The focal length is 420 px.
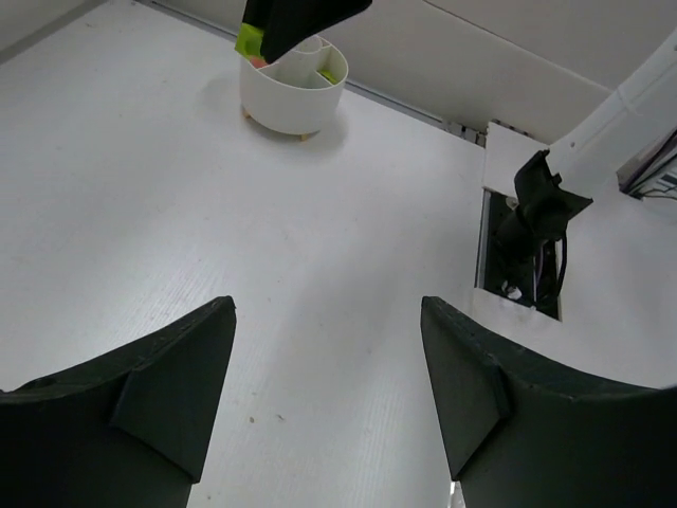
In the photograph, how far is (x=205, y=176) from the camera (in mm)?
534

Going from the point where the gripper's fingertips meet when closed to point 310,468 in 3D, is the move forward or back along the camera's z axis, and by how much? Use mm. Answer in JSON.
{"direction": "forward", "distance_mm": 228}

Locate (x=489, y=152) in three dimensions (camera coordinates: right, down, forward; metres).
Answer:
(0.261, -0.189, 0.728)

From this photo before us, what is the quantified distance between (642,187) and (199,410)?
901 mm

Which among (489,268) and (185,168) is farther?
(489,268)

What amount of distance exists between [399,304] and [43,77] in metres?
0.561

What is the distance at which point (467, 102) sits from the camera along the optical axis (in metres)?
0.777

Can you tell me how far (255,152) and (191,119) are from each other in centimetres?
10.4

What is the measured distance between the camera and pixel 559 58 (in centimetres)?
68.3

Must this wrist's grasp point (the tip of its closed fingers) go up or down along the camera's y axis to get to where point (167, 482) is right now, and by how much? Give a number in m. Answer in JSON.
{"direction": "down", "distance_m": 0.034}

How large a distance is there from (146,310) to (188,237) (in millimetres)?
100

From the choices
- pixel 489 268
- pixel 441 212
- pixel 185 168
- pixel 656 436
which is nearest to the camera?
pixel 656 436

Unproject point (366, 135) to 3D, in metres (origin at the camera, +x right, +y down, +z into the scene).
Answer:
(0.040, -0.200, 0.669)

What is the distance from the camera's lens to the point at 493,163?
0.713 m

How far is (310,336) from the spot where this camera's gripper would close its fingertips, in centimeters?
30.9

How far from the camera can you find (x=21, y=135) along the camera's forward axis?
49.2 centimetres

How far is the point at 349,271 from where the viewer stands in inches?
20.14

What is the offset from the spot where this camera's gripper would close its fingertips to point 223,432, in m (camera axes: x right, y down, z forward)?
(-0.102, 0.141, 0.226)

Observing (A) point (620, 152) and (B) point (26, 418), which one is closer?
(B) point (26, 418)

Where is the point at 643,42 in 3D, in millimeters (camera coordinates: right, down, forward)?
(469, -337, 637)

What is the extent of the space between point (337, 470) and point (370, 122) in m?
0.529

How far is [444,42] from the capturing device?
0.709 metres

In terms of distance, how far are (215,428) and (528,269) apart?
0.457 meters

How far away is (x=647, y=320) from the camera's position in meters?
0.602

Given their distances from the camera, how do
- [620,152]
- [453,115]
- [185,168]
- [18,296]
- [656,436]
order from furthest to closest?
[453,115] → [185,168] → [620,152] → [18,296] → [656,436]

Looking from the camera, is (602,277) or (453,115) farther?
(453,115)

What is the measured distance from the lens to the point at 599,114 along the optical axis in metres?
0.429
